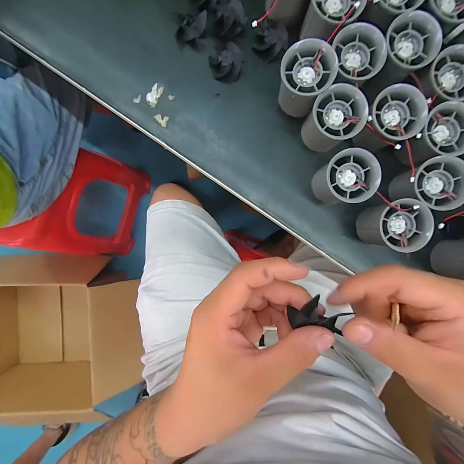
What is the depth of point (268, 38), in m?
0.265
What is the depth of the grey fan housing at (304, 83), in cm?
25.0
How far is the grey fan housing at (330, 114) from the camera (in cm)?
25.8
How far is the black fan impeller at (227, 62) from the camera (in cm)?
27.4
